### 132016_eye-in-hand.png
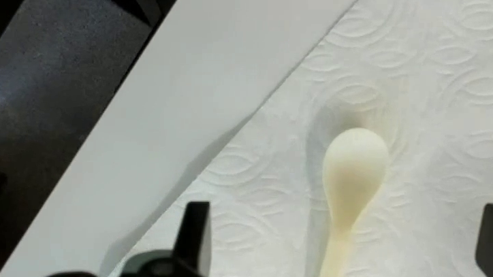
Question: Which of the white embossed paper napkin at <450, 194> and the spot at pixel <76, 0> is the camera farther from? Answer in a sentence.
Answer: As for the white embossed paper napkin at <450, 194> and the spot at pixel <76, 0>, the farther away is the spot at pixel <76, 0>.

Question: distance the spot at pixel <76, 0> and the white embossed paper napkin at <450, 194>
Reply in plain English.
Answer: Straight-line distance, the spot at pixel <76, 0> to the white embossed paper napkin at <450, 194>: 94 cm.

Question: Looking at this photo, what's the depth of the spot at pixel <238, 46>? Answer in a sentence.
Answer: The spot at pixel <238, 46> sits 29 cm from the camera.

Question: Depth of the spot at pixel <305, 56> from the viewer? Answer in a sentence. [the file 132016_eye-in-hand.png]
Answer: The spot at pixel <305, 56> appears at a camera distance of 29 cm.

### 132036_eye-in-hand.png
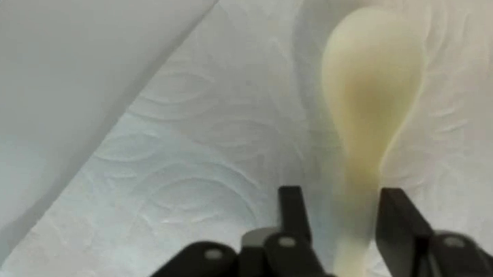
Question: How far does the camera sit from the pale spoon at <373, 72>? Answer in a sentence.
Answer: The pale spoon at <373, 72> is at a depth of 18 cm.

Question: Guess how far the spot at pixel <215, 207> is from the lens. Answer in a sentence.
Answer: In this image, the depth of the spot at pixel <215, 207> is roughly 18 cm.

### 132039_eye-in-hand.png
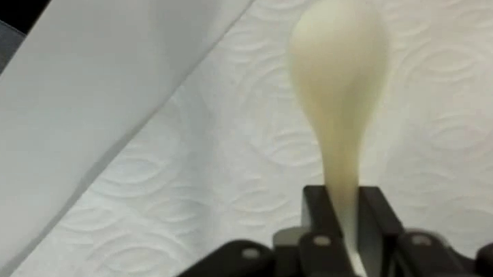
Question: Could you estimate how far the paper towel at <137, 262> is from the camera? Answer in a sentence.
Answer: The distance between the camera and the paper towel at <137, 262> comes out to 21 cm.

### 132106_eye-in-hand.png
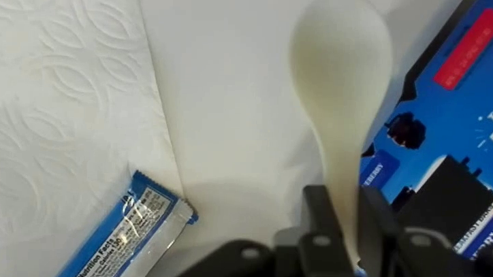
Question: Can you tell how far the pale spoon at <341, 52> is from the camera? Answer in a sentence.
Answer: The camera is separated from the pale spoon at <341, 52> by 20 cm.

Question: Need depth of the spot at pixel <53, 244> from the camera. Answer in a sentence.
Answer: The camera sees the spot at pixel <53, 244> at a depth of 32 cm.

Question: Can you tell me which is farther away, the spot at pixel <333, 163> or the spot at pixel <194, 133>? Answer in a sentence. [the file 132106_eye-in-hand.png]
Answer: In terms of distance to the camera, between the spot at pixel <333, 163> and the spot at pixel <194, 133> the larger belongs to the spot at pixel <194, 133>.

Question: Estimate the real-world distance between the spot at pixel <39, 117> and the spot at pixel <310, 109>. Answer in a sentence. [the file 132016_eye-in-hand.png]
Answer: Between the spot at pixel <39, 117> and the spot at pixel <310, 109>, the distance is 87 cm.

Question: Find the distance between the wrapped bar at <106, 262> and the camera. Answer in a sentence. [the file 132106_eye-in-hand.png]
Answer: From the lens, the wrapped bar at <106, 262> is about 31 cm away.

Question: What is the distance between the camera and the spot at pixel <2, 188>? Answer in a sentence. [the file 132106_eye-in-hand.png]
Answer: The spot at pixel <2, 188> is at a depth of 31 cm.

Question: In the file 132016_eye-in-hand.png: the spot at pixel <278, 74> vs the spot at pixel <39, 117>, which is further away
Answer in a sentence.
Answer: Between the spot at pixel <278, 74> and the spot at pixel <39, 117>, the object deeper in the scene is the spot at pixel <39, 117>.

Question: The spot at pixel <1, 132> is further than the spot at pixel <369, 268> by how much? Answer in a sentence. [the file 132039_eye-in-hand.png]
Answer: Depth-wise, the spot at pixel <1, 132> exceeds the spot at pixel <369, 268> by 8 cm.

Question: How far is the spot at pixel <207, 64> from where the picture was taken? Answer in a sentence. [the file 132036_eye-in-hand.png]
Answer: The camera is separated from the spot at pixel <207, 64> by 19 cm.

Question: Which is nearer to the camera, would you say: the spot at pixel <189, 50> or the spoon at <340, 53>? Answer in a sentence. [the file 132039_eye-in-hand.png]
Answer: Between the spot at pixel <189, 50> and the spoon at <340, 53>, the lens is nearest to the spoon at <340, 53>.

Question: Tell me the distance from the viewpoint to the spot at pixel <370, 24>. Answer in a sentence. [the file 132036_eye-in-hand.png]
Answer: Relative to the camera, the spot at pixel <370, 24> sits at a depth of 18 cm.

